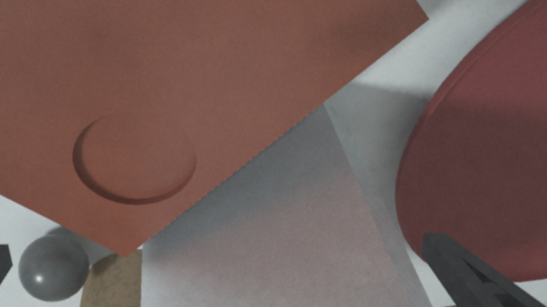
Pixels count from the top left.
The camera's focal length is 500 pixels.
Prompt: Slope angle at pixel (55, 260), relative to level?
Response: 65 degrees

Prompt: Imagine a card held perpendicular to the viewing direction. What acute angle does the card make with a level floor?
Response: 41 degrees

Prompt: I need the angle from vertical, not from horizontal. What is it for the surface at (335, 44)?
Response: 90 degrees

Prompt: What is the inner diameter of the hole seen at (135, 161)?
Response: 0.053m

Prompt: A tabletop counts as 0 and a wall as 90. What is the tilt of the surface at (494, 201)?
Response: 0 degrees

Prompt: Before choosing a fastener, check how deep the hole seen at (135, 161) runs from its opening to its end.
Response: 0.004m

